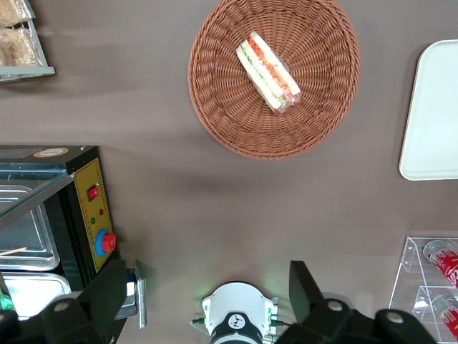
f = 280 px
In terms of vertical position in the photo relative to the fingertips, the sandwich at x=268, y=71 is further up.
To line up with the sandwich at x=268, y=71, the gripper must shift right.
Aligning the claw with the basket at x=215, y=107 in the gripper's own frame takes 1.6 cm to the left and 11.9 cm up.
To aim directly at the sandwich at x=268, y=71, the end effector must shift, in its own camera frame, up.
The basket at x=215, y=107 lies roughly 41.3 cm from the fingertips.
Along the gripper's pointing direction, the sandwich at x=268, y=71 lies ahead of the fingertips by 30.9 cm.
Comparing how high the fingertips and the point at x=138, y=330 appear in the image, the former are higher.
